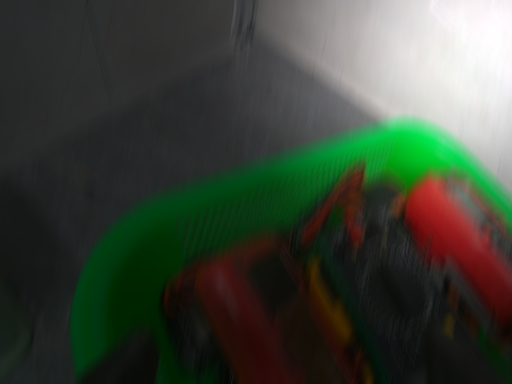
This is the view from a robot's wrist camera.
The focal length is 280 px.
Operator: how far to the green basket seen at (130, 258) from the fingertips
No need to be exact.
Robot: ~0.13 metres
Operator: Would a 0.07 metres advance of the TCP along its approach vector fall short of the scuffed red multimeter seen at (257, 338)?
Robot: nope
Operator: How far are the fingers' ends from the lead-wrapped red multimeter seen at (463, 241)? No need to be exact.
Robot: ~0.21 metres
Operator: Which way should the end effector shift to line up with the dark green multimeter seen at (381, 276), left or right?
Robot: right
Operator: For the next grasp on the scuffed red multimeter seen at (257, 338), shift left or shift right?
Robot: left
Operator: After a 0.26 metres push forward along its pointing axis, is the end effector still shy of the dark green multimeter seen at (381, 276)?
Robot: nope
